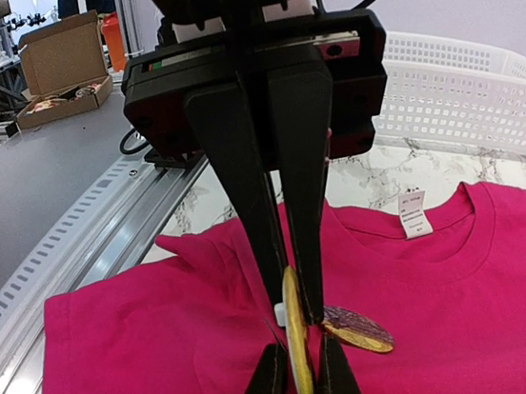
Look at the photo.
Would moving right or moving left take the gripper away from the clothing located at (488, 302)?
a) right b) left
b) left
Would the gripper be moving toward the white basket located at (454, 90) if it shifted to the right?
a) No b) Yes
b) Yes
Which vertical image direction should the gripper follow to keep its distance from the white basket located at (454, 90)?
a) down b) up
a) down
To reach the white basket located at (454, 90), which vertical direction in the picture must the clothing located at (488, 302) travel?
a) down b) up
b) up
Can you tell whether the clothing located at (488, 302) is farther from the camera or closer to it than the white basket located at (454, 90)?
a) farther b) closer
b) closer
